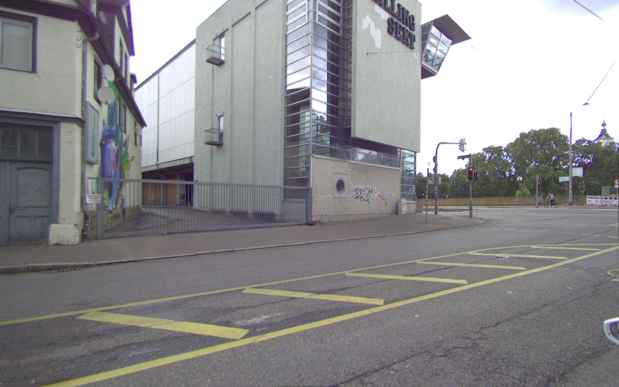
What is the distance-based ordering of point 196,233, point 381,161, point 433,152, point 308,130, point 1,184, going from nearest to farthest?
point 1,184 < point 196,233 < point 308,130 < point 381,161 < point 433,152

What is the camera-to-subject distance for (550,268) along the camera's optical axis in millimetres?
6408

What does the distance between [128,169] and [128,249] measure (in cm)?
1225

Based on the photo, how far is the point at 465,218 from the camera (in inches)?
740

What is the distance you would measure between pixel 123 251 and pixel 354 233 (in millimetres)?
8028

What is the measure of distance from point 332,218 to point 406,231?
19.9 ft

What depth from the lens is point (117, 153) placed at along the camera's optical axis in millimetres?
15812

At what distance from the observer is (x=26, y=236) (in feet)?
30.4

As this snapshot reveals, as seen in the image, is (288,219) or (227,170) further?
(227,170)

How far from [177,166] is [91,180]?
2874 cm

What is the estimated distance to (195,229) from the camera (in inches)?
508

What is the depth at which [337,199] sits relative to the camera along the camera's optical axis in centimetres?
1922

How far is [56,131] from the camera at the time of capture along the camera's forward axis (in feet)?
30.6

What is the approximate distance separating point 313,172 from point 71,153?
11033 millimetres

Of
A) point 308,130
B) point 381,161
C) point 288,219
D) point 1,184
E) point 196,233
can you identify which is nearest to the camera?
point 1,184

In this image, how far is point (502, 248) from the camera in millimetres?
8527

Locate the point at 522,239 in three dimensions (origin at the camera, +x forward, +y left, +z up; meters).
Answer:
(10.10, -6.68, -1.33)

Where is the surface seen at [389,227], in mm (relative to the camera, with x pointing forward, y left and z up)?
(14976, -3664, -1421)

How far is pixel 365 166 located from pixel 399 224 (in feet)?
20.1

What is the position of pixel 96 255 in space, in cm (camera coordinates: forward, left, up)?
(805, 547, -146)

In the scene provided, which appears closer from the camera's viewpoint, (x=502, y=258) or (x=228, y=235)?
(x=502, y=258)

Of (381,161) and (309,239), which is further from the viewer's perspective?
(381,161)

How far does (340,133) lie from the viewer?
66.2ft
